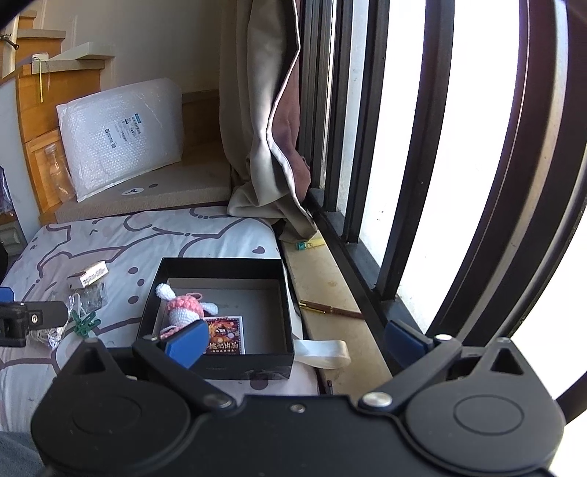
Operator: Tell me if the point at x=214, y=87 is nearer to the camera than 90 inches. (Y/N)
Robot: Y
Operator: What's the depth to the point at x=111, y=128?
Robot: 24.2 inches
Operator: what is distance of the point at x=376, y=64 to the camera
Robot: 12.1 inches
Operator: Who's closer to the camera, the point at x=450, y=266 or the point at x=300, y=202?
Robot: The point at x=450, y=266
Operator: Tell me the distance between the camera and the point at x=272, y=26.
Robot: 17.3 inches
